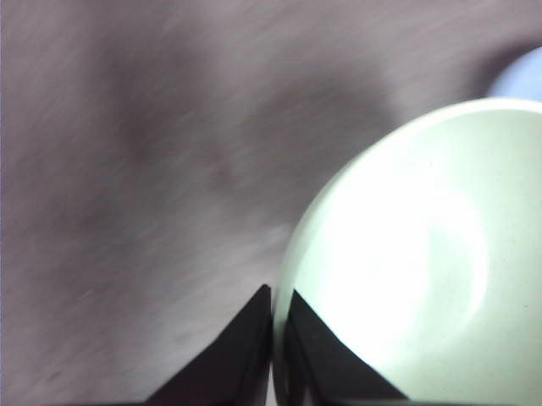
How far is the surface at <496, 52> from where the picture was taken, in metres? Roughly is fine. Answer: It's 0.31 m away.
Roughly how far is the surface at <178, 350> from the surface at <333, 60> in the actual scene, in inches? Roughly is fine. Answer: roughly 9 in
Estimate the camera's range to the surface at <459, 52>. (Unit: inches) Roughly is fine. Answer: It's about 12 in away.
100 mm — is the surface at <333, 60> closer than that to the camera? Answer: No.
